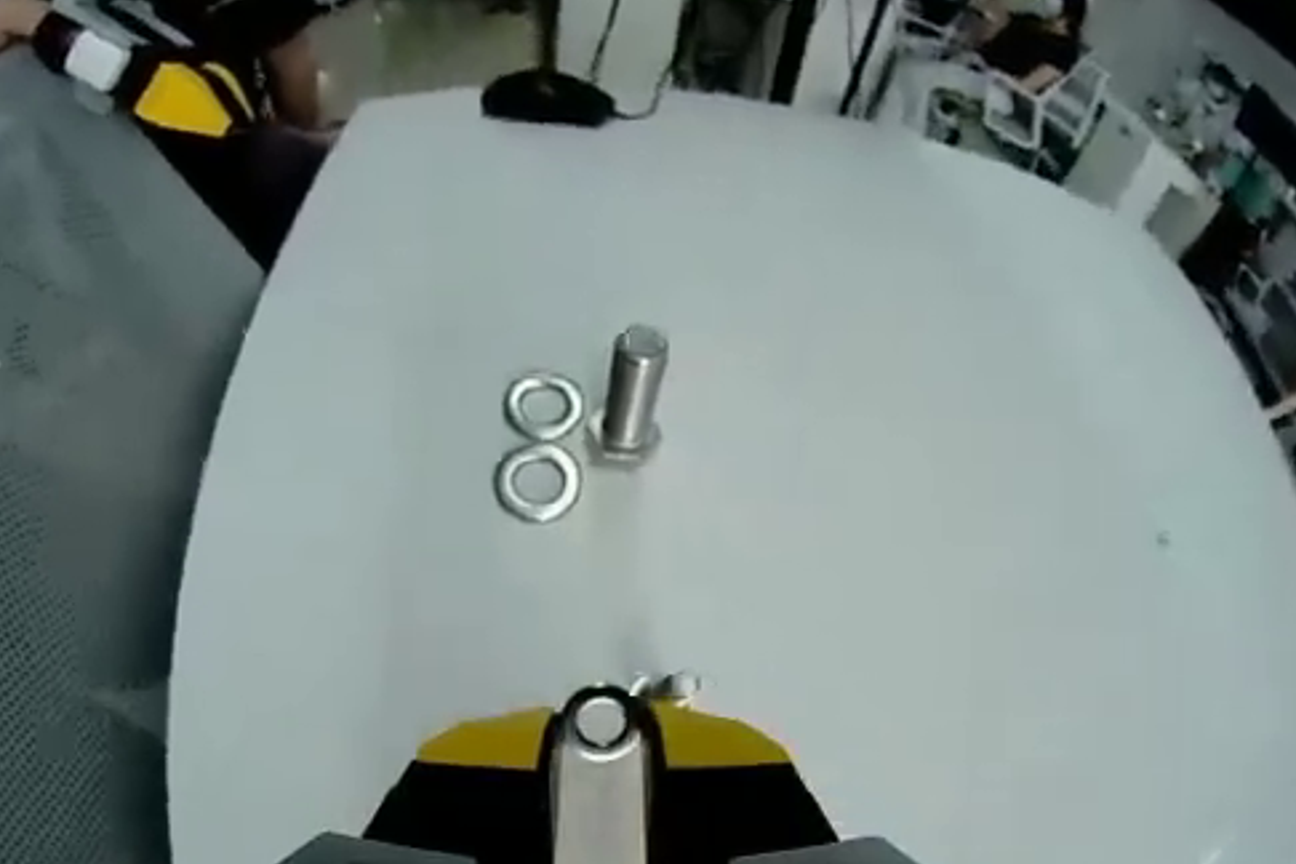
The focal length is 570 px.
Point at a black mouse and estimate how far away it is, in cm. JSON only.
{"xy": [529, 94], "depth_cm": 38.4}
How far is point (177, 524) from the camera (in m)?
0.235
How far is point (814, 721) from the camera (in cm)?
19.2
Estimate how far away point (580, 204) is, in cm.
34.2
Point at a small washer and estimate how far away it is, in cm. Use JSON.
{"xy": [540, 454], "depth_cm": 24.4}
